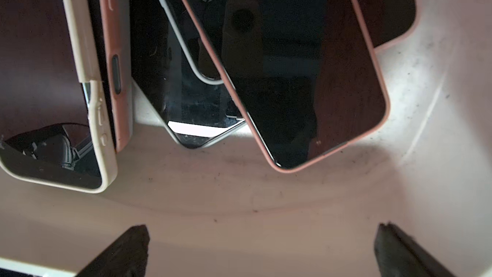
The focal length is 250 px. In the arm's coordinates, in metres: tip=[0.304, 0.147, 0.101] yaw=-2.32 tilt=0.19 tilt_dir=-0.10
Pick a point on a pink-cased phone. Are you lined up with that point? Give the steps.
Pink-cased phone: at (118, 57)
Spot straight below the gripper: (270, 163)
Error right in the image ≈ -0.087 m
Error up in the image ≈ 0.057 m
Image right, in the arm's axes = (cos(yaw), sin(yaw)) = (cos(-2.32), sin(-2.32)) = (-0.681, -0.732)
Image up, in the arm's axes = (-sin(yaw), cos(yaw)) = (0.732, -0.681)
Move = error right · image right + error up · image up = -0.087 · (-0.681, -0.732) + 0.057 · (0.732, -0.681) = (0.101, 0.025) m
Goal = tip + move = (0.304, 0.147) + (0.101, 0.025) = (0.405, 0.172) m
Distance to move = √(0.101² + 0.025²) = 0.104 m
Lined up (within 0.02 m)? 0.104 ≥ 0.02, so no
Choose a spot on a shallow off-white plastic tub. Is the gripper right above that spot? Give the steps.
Shallow off-white plastic tub: at (490, 147)
Spot straight below the gripper: (270, 163)
Error right in the image ≈ 0.099 m
Error up in the image ≈ 0.028 m
Image right, in the arm's axes = (cos(yaw), sin(yaw)) = (cos(-2.32), sin(-2.32)) = (-0.681, -0.732)
Image up, in the arm's axes = (-sin(yaw), cos(yaw)) = (0.732, -0.681)
Move = error right · image right + error up · image up = 0.099 · (-0.681, -0.732) + 0.028 · (0.732, -0.681) = (-0.047, -0.092) m
Goal = tip + move = (0.304, 0.147) + (-0.047, -0.092) = (0.257, 0.055) m
Distance to move = √((-0.047)² + (-0.092)²) = 0.103 m
Lined up (within 0.02 m)? 0.103 ≥ 0.02, so no
